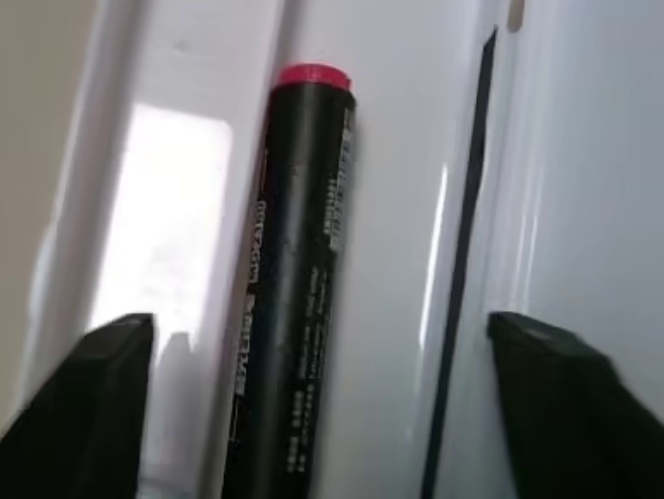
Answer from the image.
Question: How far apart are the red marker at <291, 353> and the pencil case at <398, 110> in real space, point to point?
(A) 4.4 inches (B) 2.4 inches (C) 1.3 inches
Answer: B

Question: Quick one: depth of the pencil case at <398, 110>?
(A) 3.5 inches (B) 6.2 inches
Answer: B

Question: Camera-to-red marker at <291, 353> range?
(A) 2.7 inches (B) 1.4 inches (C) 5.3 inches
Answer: C

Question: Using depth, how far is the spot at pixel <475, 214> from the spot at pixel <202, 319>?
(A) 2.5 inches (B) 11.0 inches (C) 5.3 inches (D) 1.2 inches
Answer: A

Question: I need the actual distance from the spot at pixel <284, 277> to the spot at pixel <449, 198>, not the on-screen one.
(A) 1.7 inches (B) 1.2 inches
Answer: A

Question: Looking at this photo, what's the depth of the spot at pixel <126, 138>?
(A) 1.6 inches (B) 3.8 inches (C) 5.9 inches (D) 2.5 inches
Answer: C

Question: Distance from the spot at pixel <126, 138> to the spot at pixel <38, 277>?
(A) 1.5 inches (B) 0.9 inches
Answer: A

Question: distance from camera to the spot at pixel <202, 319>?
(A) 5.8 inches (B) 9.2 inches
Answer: A

